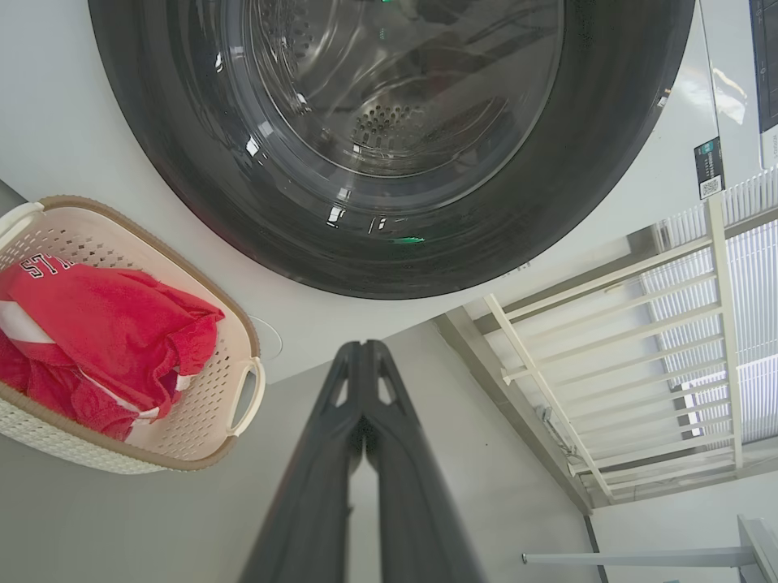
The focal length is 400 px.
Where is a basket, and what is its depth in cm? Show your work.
Location: (70, 228)
Edges: (43, 450), (161, 243)
Size in the image = √((161 - 43)² + (450 - 243)²) = 238 px
Real size ≈ 23.8 cm
Distance = focal length · real size / size in the image = 400 · 23.8 / 238 = 40.0 cm
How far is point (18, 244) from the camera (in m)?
0.35
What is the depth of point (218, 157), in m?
0.39
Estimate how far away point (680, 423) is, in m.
2.11
